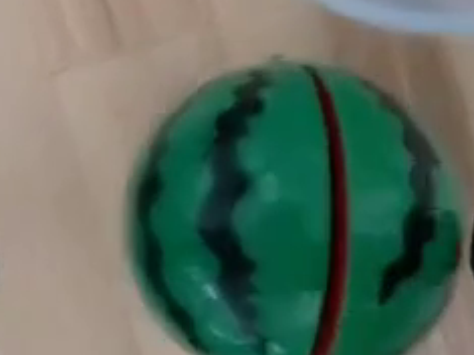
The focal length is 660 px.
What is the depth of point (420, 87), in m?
0.145
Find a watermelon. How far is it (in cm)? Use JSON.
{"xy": [297, 220], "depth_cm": 9.9}
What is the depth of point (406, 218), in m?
0.100
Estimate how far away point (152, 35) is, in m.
0.162
